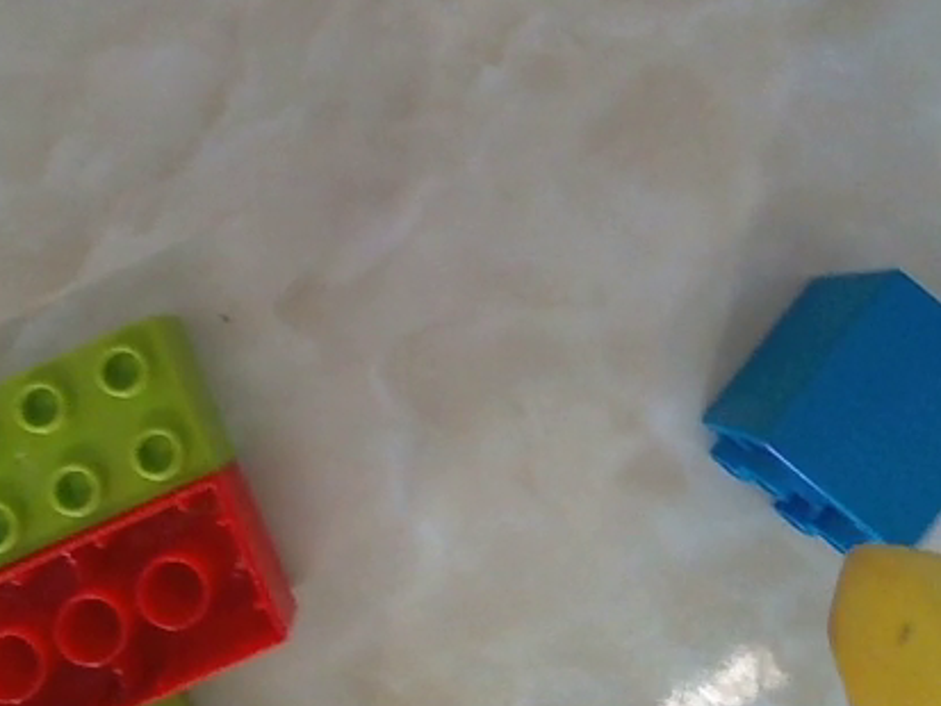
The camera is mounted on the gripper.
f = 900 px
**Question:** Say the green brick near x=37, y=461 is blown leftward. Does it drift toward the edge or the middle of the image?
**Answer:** the edge

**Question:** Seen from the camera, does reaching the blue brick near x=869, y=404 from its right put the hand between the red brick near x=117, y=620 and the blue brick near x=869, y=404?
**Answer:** no

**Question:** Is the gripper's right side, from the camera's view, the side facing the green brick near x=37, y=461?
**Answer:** no

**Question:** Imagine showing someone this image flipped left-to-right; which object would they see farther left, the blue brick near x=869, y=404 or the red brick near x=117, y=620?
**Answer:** the blue brick

